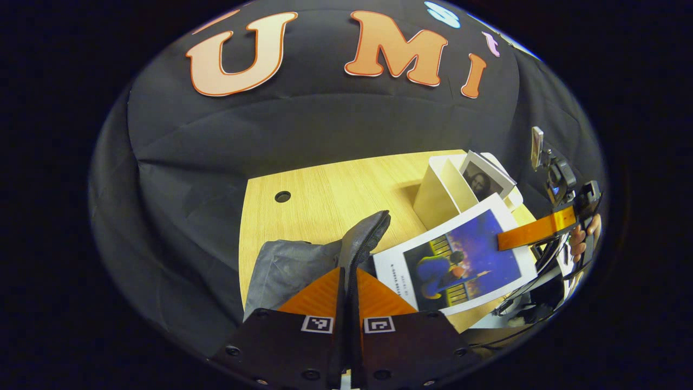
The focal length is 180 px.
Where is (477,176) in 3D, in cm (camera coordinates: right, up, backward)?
(38.6, 7.6, -39.4)

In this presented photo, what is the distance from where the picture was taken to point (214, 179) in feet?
1.722

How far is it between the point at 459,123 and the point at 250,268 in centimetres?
109.5

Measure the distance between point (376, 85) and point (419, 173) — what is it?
43.7 centimetres

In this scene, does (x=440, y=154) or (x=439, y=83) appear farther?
(x=440, y=154)

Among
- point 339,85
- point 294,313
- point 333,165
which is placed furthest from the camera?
point 333,165

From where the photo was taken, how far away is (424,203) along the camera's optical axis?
478 millimetres

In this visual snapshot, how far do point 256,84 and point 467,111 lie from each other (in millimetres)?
908

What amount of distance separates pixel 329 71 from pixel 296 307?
557 millimetres

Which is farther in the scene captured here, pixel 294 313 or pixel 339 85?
pixel 339 85

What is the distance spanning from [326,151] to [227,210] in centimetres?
52.3

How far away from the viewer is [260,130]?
46.6cm

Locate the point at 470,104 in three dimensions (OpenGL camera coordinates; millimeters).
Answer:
(621, 530, -563)

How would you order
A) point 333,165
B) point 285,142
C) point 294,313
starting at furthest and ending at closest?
point 333,165 > point 285,142 > point 294,313

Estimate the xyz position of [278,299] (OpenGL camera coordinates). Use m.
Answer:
(-0.141, -0.239, -0.286)

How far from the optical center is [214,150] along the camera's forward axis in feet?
1.454

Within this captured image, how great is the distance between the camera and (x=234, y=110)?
37.2 centimetres

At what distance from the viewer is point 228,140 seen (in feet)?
1.447

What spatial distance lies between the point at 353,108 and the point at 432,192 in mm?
389

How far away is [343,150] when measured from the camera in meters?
0.657

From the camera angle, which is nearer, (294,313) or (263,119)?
(294,313)

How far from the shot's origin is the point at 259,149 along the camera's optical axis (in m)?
0.523

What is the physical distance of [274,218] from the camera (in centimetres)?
51.0
